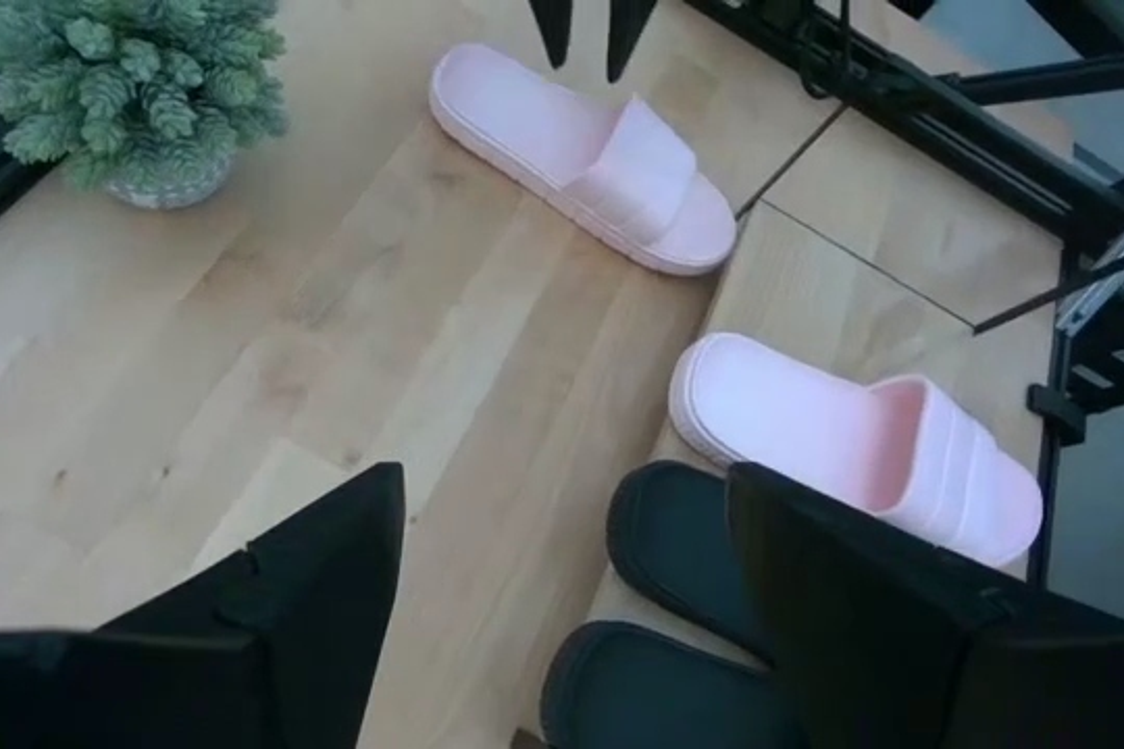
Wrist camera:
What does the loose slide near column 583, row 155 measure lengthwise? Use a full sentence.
The real-world length of the loose slide near column 583, row 155 comes to approximately 25.4 cm.
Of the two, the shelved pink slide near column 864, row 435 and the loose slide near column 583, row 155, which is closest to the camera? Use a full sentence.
The shelved pink slide near column 864, row 435 and the loose slide near column 583, row 155 differ in depth, and the closer of them is the shelved pink slide.
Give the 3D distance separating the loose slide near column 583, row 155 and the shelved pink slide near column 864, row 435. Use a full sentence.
The Euclidean distance from the loose slide near column 583, row 155 to the shelved pink slide near column 864, row 435 measures 27.0 cm.
